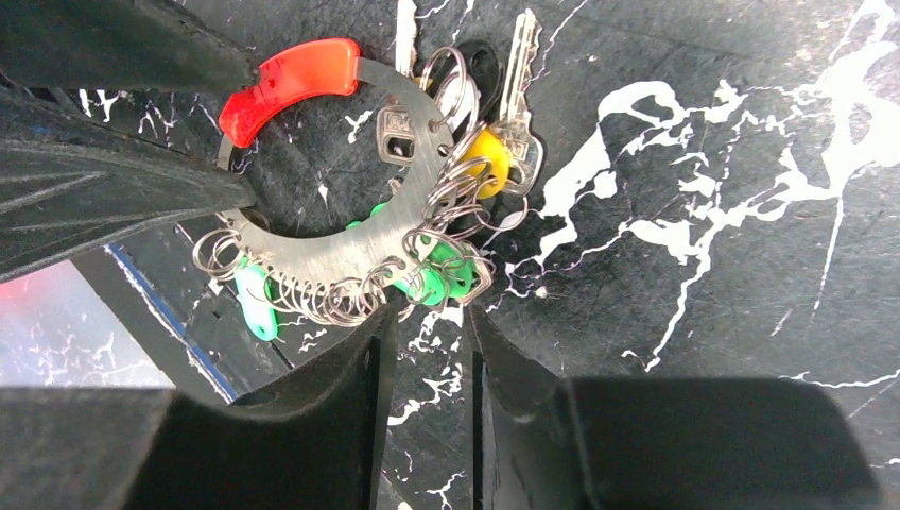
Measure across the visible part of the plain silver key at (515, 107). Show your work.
Physical span ≈ 5.0 cm
Endpoints: (514, 29), (517, 195)
Span in pixels = √((517 − 514)² + (195 − 29)²) = 166 px
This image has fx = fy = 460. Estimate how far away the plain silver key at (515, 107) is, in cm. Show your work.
Distance = focal length × physical span ÷ span in pixels = 460 × 5.0 ÷ 166 = 13.9 cm
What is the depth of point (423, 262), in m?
0.164
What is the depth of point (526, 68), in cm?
13.7
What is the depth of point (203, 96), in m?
0.204
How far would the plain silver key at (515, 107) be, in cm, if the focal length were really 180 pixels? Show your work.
Distance = focal length × physical span ÷ span in pixels = 180 × 5.0 ÷ 166 = 5.4 cm
